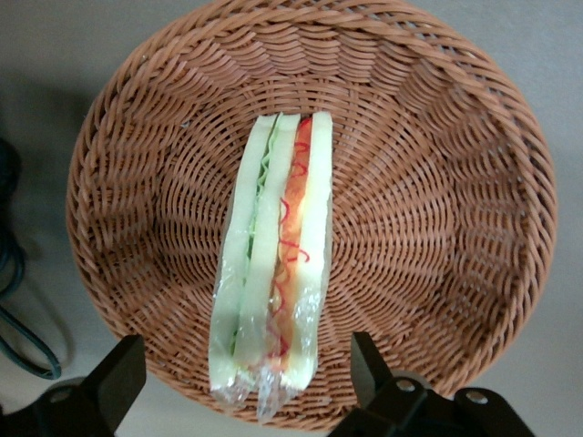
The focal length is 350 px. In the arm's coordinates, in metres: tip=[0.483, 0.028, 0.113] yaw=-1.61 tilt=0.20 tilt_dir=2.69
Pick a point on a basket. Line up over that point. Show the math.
Basket: pixel (436, 183)
Going straight down, the gripper lands at: (267, 336)
Offset right in the image ≈ 0.099 m
Offset up in the image ≈ 0.049 m
Image right, in the arm's axes = (cos(yaw), sin(yaw)) = (cos(-1.61), sin(-1.61)) = (-0.039, -0.999)
Image up, in the arm's axes = (-sin(yaw), cos(yaw)) = (0.999, -0.039)
Move = offset right × image right + offset up × image up = 0.099 × (-0.039, -0.999) + 0.049 × (0.999, -0.039) = (0.045, -0.101) m
Target = tip + move = (0.483, 0.028) + (0.045, -0.101) = (0.528, -0.073) m
Length of the move = √(0.045² + (-0.101)²) = 0.111 m
Already lined up (within 0.02 m)? 0.111 ≥ 0.02, so no
